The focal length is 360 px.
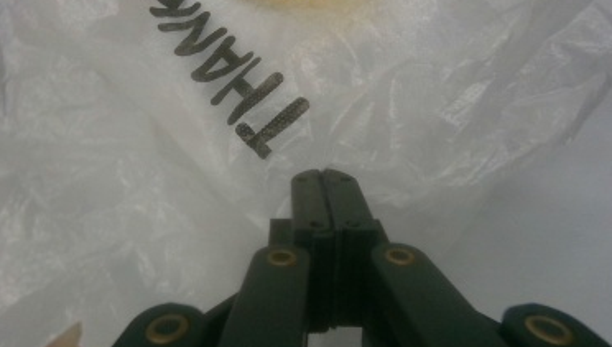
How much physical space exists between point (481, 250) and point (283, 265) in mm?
91

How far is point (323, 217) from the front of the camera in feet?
0.28

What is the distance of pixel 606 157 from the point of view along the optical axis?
0.13 meters

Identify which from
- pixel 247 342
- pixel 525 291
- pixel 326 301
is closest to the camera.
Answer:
pixel 247 342

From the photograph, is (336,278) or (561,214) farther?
(561,214)

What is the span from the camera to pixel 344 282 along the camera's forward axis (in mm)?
81

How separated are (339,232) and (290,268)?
1.7cm

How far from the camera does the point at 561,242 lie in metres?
0.12

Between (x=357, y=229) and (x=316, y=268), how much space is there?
13mm

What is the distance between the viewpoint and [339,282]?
81 mm

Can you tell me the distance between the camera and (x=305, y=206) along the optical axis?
3.55 inches

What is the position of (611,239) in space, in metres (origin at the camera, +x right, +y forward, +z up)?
(0.100, 0.121, -0.022)

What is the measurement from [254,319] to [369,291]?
0.094 feet

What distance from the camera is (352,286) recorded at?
8.1 cm

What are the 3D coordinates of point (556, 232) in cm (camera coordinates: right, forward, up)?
(8.5, 12.5, -2.0)

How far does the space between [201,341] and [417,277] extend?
3.9cm

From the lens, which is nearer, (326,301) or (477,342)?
(477,342)

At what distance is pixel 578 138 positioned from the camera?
130mm

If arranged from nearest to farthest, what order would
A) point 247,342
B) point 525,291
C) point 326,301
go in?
point 247,342
point 326,301
point 525,291

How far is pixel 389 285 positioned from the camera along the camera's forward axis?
64mm

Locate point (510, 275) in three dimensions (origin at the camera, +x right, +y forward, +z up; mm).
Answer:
(69, 123, -34)

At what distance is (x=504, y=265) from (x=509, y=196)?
24 mm

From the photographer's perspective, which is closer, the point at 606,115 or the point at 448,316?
the point at 448,316
